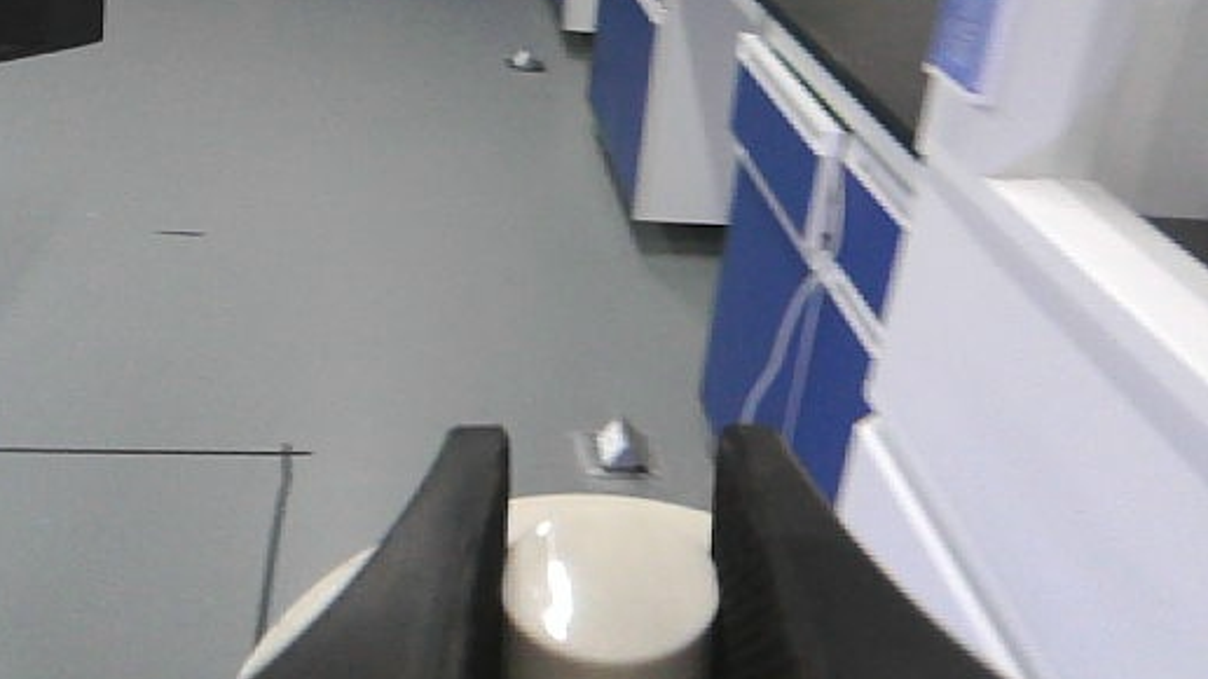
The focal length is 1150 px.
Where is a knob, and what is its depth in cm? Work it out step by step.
Position in the image: (607, 631)
Opposite edges: (503, 652), (707, 659)
Apparent span = √((707 - 503)² + (659 - 652)²) = 204 px
Physical span ≈ 1.8 cm
Depth = focal length × physical span / apparent span = 1150 × 1.8 / 204 = 10.1 cm
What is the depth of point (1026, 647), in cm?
63.7
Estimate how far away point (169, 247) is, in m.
2.192
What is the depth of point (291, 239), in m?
2.281
